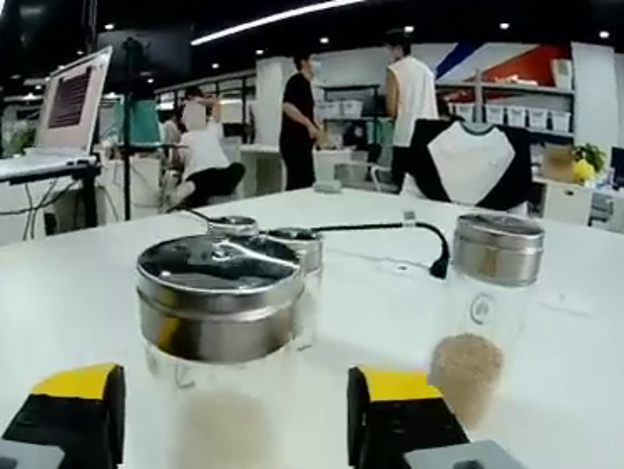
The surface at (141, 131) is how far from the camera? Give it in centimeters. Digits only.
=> 164.7
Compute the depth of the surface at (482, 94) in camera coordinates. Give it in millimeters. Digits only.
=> 4139
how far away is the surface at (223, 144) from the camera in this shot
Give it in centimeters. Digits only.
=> 269.0
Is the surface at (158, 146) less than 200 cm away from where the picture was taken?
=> Yes
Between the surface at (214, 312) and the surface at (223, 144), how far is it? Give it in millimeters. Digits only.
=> 2792
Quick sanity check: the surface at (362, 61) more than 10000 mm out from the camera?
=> No
